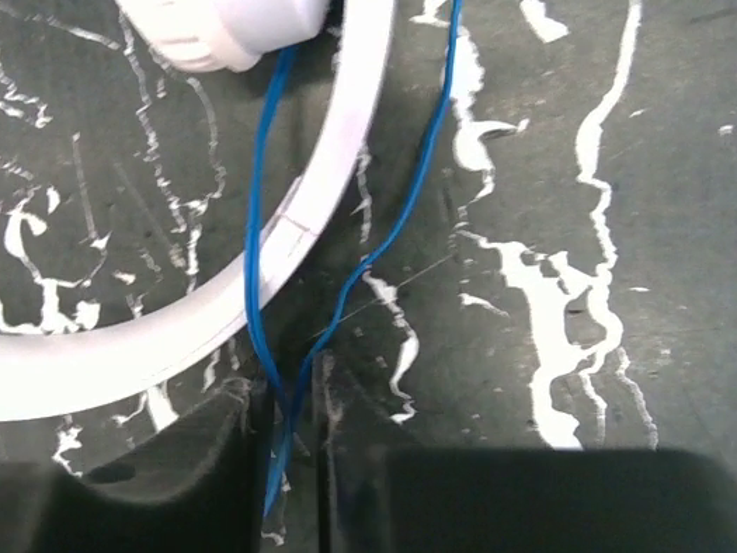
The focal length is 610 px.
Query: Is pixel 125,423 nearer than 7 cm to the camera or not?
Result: nope
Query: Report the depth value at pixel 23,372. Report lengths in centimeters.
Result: about 14.3 cm
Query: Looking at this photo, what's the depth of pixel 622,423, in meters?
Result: about 0.150 m
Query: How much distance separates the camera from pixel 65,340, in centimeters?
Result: about 15.3 cm
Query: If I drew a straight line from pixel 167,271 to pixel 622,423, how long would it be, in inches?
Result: about 4.6 in
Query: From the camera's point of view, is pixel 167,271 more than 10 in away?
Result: nope
